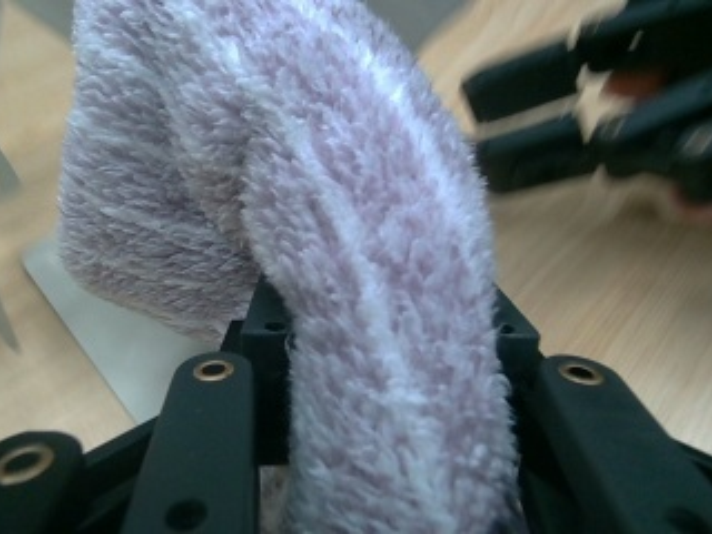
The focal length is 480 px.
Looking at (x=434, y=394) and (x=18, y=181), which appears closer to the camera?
(x=434, y=394)

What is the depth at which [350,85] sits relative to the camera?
0.083 meters

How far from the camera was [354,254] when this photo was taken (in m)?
0.074

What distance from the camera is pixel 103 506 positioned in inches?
2.34

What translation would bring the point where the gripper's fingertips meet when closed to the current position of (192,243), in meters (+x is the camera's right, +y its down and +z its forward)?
(-0.041, -0.008, 0.002)

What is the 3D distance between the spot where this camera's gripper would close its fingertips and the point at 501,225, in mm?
120

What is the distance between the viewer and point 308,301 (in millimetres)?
76

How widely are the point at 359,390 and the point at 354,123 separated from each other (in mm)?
44

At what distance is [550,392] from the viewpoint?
7.0 centimetres

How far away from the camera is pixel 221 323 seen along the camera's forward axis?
0.387 feet

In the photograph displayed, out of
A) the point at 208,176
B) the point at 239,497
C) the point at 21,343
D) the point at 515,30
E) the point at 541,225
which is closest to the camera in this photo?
the point at 239,497

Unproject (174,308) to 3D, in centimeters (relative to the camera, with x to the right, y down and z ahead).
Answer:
(-4.6, 1.0, 12.0)

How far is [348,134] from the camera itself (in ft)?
0.265

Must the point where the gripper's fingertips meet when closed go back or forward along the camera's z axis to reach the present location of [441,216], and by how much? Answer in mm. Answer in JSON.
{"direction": "back", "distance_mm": 33}

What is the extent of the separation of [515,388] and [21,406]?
0.509 feet

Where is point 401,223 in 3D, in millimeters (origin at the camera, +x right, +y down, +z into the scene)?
(7, -7, 77)

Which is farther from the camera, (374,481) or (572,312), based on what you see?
(572,312)

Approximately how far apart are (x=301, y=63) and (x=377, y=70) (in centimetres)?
1.3

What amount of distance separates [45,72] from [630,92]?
1.039 ft

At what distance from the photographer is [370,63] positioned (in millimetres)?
84

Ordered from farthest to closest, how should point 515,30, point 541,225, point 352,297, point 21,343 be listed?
point 515,30 > point 541,225 > point 21,343 > point 352,297

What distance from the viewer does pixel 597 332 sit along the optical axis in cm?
18.0

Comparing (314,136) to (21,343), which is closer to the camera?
(314,136)

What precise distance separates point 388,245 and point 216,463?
0.039 metres

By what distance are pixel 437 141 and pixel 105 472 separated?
71 mm

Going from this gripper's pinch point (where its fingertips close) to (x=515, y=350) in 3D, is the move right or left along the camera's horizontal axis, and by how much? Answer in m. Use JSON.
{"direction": "right", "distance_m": 0.024}

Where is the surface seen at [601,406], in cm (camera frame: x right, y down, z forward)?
(3.3, 1.9, 6.7)
